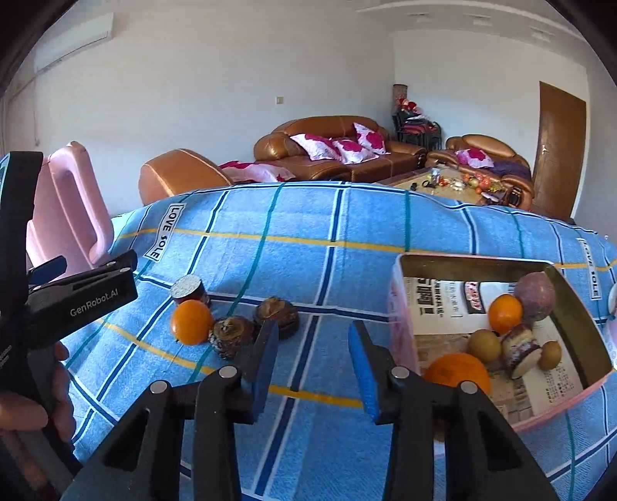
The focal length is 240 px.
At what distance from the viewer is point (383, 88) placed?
3.00 m

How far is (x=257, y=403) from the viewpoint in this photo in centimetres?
7.0

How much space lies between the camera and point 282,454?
106mm

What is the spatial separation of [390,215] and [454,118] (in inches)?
161.93

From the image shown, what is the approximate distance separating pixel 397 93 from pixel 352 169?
2.75 m

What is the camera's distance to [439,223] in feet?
0.75

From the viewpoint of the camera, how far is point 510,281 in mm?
185

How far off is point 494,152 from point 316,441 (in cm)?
377.8

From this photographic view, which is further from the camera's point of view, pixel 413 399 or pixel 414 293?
pixel 414 293

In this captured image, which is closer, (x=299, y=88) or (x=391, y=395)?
(x=391, y=395)

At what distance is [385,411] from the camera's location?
6.2 centimetres

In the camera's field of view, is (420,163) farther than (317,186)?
Yes

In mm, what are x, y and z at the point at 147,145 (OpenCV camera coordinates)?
(-1415, -1039, 1494)

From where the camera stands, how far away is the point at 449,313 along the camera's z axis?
182 mm

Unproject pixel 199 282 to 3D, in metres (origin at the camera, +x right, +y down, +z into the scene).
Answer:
(-0.101, 0.016, 0.199)

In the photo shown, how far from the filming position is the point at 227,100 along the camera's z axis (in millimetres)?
1787

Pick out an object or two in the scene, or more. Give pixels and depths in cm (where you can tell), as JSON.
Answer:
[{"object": "cut purple fruit", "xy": [189, 292], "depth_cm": 18.9}, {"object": "pink tin", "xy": [540, 416]}, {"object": "coffee table", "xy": [466, 196], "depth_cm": 126.6}, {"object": "blue checked cloth", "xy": [308, 247], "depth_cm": 25.2}]

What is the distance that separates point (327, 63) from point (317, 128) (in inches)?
43.44
